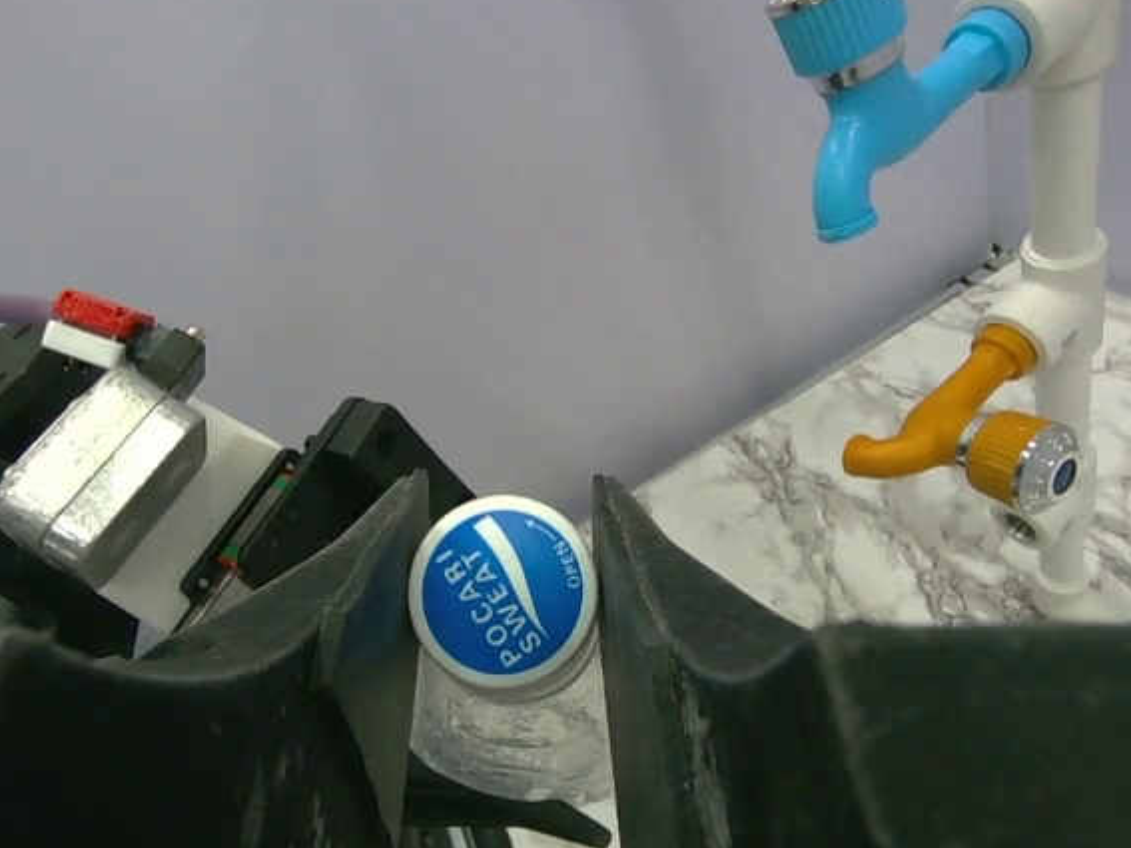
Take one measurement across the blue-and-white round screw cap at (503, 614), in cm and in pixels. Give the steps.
True size ~ 3.0 cm
Endpoints: (503, 495), (503, 699)
Apparent size = 699 - 495 = 204 px
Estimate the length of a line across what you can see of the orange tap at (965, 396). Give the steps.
True size ~ 9.6 cm
Endpoints: (870, 476), (1030, 343)
Apparent size = sqrt((1030 - 870)**2 + (476 - 343)**2) = 208 px
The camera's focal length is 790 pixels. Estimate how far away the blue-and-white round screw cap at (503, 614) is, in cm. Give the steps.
Depth = focal length * true size / apparent size = 790 * 3.0 / 204 = 11.6 cm
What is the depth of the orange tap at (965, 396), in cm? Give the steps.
Depth = focal length * true size / apparent size = 790 * 9.6 / 208 = 36.5 cm
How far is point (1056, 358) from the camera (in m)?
0.356
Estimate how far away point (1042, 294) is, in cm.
35.5
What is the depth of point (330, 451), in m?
0.222
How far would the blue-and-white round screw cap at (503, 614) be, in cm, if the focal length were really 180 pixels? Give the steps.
Depth = focal length * true size / apparent size = 180 * 3.0 / 204 = 2.6 cm
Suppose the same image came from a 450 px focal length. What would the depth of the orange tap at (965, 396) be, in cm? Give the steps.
Depth = focal length * true size / apparent size = 450 * 9.6 / 208 = 20.8 cm
